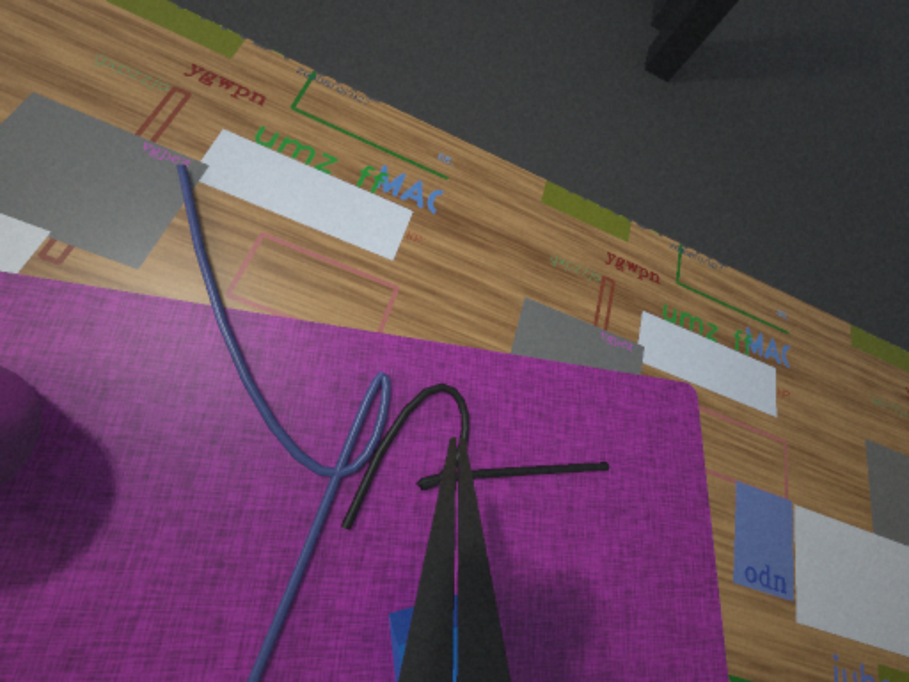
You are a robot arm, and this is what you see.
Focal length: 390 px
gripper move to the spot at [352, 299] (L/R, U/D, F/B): 73 millimetres to the left / 7 millimetres up / 133 millimetres forward
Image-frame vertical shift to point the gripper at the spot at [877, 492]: Down
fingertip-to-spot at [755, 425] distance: 310 millimetres
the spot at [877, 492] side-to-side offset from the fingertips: 370 millimetres to the right
